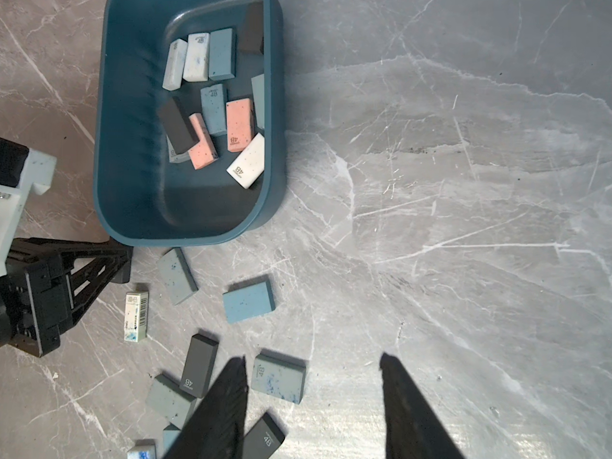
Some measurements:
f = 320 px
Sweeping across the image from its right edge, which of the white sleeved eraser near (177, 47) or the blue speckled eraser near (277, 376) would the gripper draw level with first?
the blue speckled eraser
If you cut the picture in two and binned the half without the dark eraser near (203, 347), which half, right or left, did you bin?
right
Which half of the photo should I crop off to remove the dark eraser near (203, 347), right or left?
left
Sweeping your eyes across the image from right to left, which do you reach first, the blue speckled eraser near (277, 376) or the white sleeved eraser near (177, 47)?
the blue speckled eraser
